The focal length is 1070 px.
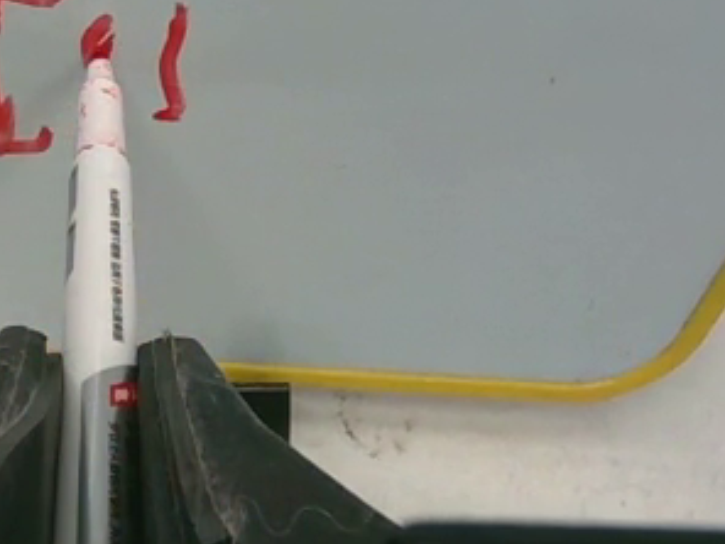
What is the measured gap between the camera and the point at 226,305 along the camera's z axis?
24.3cm

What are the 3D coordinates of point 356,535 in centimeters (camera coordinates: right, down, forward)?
(-0.1, 1.9, 7.9)

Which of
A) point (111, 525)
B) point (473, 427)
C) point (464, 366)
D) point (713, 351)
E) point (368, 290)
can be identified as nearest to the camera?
point (111, 525)

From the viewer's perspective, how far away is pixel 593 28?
20.6 centimetres

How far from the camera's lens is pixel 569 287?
25.5 centimetres

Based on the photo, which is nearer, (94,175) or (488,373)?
(94,175)

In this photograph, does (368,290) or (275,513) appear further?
(368,290)

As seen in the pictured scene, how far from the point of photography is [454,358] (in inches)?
10.51

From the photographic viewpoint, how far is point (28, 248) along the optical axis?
0.730ft

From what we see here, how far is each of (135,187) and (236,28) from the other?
0.138 feet

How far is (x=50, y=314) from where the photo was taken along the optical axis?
0.24 meters

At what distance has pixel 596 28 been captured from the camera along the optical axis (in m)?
0.21

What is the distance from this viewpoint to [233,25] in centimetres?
19.3

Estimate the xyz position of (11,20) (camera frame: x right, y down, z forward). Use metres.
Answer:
(-0.064, -0.046, 0.185)

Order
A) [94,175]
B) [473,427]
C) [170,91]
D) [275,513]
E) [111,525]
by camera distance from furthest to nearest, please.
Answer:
1. [473,427]
2. [170,91]
3. [94,175]
4. [111,525]
5. [275,513]

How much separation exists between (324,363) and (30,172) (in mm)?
89

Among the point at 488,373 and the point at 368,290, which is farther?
the point at 488,373

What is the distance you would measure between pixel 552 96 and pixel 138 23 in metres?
0.08

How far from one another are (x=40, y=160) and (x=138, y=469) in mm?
107

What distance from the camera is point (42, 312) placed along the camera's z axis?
0.24 metres

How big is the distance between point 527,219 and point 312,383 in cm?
6.8

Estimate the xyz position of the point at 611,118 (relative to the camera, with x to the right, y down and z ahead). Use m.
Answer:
(0.047, -0.030, 0.223)
